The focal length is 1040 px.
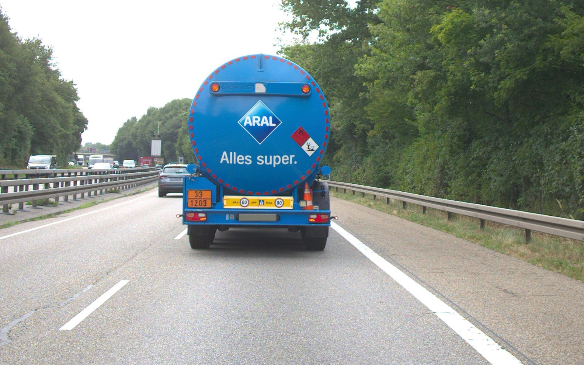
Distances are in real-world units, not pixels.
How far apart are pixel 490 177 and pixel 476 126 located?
154 inches

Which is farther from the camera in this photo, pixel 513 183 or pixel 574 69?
pixel 513 183

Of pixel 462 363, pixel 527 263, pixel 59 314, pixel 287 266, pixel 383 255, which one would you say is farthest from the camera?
pixel 383 255

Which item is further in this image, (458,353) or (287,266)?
(287,266)

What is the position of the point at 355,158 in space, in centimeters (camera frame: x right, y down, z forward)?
(473, -150, 7518)

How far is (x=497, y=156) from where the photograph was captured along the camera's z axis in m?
37.1

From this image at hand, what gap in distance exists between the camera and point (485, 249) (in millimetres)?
20447

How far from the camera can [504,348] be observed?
8724mm

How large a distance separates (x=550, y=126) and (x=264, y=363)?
2396 centimetres

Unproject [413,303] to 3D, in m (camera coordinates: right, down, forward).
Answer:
(1.39, 1.40, 11.78)

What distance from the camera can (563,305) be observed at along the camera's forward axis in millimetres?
11691

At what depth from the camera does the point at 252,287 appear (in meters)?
13.2

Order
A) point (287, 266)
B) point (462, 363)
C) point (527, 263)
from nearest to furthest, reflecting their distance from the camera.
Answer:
point (462, 363)
point (287, 266)
point (527, 263)

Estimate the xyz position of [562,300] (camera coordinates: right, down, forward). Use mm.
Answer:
(3175, 1403, 12135)

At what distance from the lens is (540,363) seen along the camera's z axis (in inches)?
320

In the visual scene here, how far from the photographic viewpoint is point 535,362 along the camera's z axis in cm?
827

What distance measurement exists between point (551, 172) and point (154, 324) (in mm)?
21435

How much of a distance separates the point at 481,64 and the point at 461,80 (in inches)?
177

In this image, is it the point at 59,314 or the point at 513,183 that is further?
the point at 513,183

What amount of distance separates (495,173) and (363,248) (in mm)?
17850

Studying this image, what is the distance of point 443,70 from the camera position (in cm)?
3351

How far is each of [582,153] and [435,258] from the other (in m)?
9.57

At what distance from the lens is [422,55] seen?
37290mm
